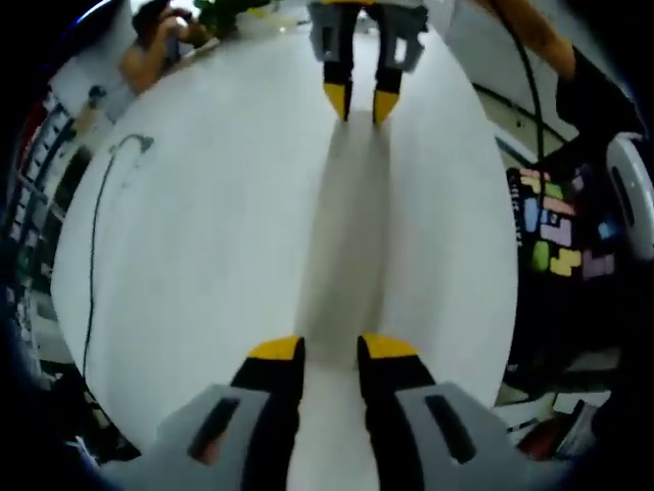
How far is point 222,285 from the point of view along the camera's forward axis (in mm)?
172

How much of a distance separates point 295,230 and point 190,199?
0.14m

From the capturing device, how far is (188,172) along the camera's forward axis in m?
0.23

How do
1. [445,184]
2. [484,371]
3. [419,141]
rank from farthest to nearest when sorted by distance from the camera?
[419,141] > [445,184] > [484,371]

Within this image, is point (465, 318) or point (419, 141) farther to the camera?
point (419, 141)

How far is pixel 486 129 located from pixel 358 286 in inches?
11.94

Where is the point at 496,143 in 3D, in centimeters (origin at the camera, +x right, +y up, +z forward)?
(23.2, 14.0, 21.3)

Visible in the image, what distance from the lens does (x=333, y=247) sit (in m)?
0.14

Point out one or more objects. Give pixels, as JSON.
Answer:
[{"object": "seated person", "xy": [152, 45]}]

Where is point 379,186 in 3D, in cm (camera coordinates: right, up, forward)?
(3.6, 4.3, 15.9)

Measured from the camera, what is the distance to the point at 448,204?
0.606 feet

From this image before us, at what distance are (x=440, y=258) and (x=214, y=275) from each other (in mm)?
204

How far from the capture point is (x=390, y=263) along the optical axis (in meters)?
0.17

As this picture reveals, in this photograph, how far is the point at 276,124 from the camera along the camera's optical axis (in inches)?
9.38

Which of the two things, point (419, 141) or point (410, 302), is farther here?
point (419, 141)

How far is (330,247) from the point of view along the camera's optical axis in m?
0.15

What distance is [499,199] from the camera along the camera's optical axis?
0.18m

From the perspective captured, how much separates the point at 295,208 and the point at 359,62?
33.6 centimetres
